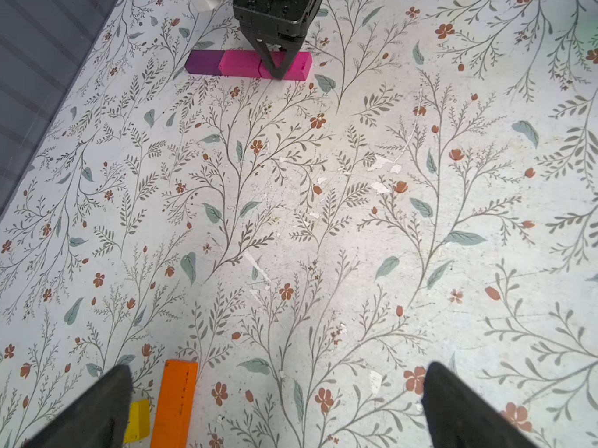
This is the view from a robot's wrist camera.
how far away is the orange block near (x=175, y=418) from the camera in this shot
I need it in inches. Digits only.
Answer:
10.2
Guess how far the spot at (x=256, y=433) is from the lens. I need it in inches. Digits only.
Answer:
10.0
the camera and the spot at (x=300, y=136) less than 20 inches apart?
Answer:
yes
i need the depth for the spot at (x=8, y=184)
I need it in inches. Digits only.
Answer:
17.3
